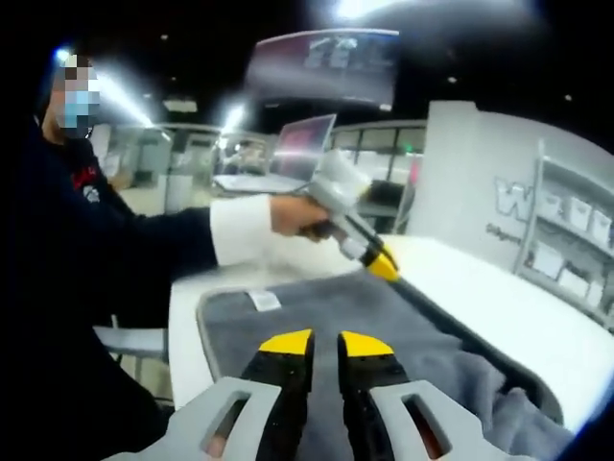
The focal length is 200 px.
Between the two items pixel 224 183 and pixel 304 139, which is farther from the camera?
pixel 304 139

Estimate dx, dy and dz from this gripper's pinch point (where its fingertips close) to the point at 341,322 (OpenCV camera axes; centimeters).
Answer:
(1.5, 4.9, 11.5)

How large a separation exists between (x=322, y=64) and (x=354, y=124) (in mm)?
4263

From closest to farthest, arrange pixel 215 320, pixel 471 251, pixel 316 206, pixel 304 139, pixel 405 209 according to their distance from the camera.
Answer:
pixel 215 320 < pixel 316 206 < pixel 304 139 < pixel 471 251 < pixel 405 209

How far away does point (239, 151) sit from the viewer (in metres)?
3.862

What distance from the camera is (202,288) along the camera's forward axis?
24.7cm

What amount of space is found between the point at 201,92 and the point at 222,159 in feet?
5.687

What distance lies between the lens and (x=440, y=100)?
2.041 metres

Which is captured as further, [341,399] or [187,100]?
[187,100]

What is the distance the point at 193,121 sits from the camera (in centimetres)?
358.7

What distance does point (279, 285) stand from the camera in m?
0.300

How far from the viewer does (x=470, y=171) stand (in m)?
1.969

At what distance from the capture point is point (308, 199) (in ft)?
0.884

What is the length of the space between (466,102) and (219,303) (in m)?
3.274

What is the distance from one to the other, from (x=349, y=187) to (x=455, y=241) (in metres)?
2.626

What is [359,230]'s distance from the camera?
0.279 meters

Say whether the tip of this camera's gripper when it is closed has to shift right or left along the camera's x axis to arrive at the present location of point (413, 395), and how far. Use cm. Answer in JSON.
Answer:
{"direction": "right", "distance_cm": 2.0}

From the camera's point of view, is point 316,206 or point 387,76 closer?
point 316,206

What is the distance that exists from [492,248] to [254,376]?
9.202 feet

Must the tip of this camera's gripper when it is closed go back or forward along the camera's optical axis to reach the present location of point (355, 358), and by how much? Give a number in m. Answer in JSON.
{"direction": "back", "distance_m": 0.047}

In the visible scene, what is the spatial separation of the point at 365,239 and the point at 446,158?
270.1 cm

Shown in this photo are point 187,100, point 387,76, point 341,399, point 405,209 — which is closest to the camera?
point 341,399

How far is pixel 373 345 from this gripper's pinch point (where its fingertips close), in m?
0.040

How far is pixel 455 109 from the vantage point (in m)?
1.912

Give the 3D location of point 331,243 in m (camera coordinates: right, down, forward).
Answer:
(0.031, 0.010, 0.572)

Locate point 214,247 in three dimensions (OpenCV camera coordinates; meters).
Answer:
(-0.145, 0.010, 0.252)

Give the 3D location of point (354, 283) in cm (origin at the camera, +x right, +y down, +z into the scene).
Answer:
(6.0, 7.7, 34.9)
